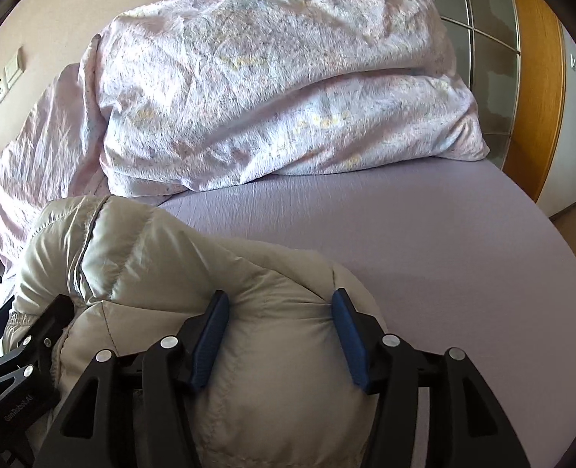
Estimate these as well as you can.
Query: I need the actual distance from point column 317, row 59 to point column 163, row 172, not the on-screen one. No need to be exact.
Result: 9 inches
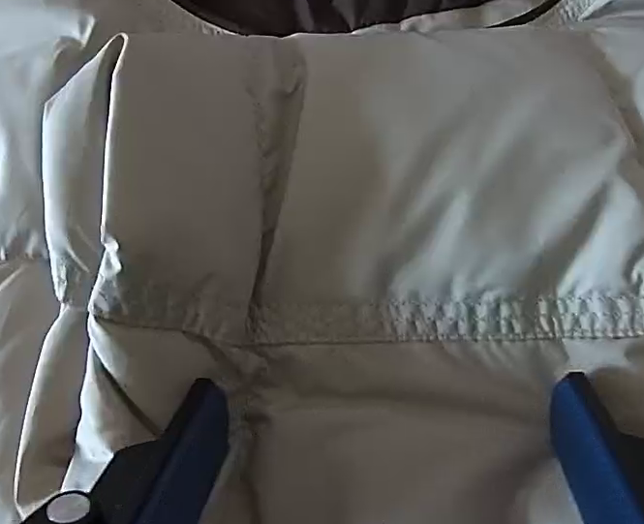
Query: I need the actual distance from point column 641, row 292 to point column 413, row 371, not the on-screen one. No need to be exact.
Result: 2 inches
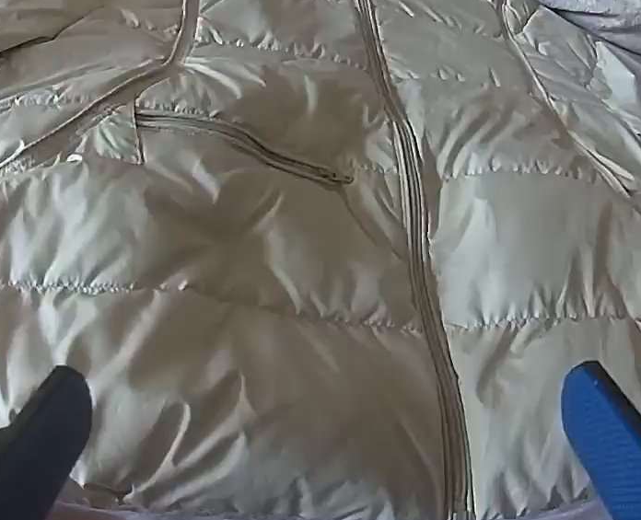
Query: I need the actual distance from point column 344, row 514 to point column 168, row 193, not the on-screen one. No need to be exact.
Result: 6 inches
